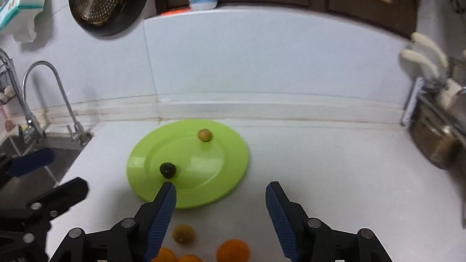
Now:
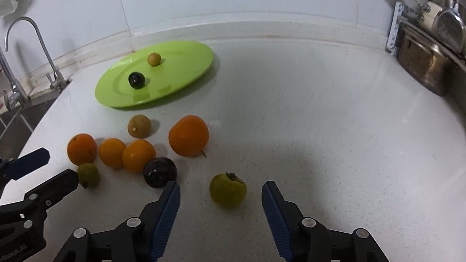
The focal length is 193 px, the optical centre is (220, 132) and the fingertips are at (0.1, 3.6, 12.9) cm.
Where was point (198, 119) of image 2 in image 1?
[241, 244]
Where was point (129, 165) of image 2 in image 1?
out of view
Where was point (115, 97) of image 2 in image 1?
[144, 177]
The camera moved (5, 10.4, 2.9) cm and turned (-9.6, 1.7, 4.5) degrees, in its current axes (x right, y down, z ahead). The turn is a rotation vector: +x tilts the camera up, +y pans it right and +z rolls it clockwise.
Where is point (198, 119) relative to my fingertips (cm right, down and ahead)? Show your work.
Same point in image 1: (241, 244)
Lens distortion: too large to triangulate
Depth by eye ≈ 18.1 cm
Right of the camera = (x - centre x) * depth / focal length = (198 - 220) * 18.1 / 193 = -2.1 cm
Down from the camera = (y - centre y) * depth / focal length = (119 - 132) * 18.1 / 193 = -1.2 cm
From the fingertips = (right, down, depth) - fingertips = (-2.1, -1.2, 18.1) - (0.1, 3.6, 12.9) = (-2.2, -4.8, 5.2) cm
If I closed now, would that point be between the fingertips? no
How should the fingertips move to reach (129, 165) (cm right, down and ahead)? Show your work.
Same point in image 1: out of view, so can't triangulate
Depth by eye ≈ 16.8 cm
Right of the camera ≈ -8.8 cm
Down from the camera ≈ 3.1 cm
From the fingertips = (right, down, depth) - fingertips = (-8.8, 3.1, 16.8) - (0.1, 3.6, 12.9) = (-8.9, -0.5, 3.9) cm
If I closed now, would that point be between the fingertips? no
